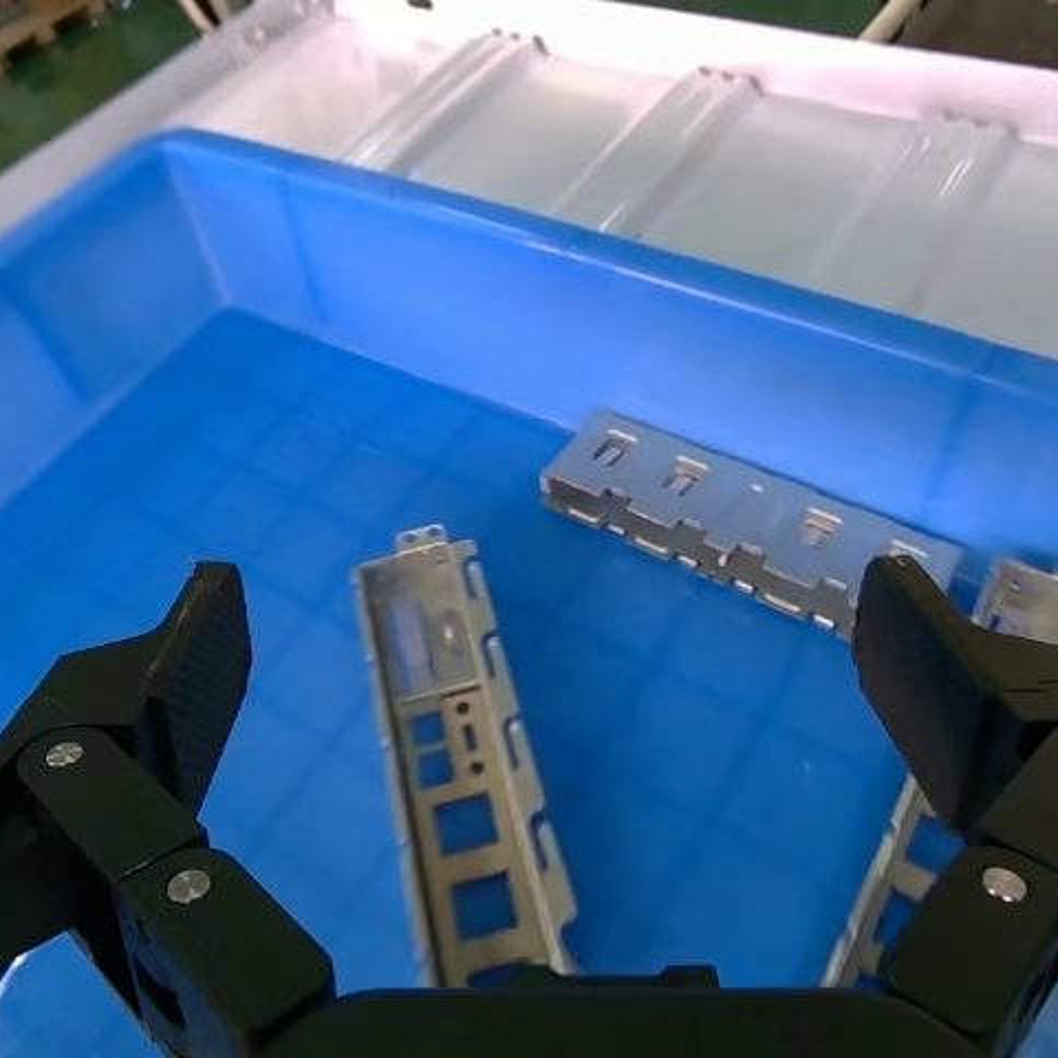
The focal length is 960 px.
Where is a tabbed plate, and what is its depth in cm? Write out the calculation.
Pixel: (750, 536)
Edge pixels: (726, 585), (770, 472)
Apparent span = sqrt((770 - 726)^2 + (585 - 472)^2) = 121 px
Real span: about 3.6 cm
Distance = focal length * real span / apparent span = 960 * 3.6 / 121 = 28.6 cm
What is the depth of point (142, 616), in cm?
30.1
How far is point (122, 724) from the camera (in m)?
0.111
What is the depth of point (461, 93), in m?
0.502
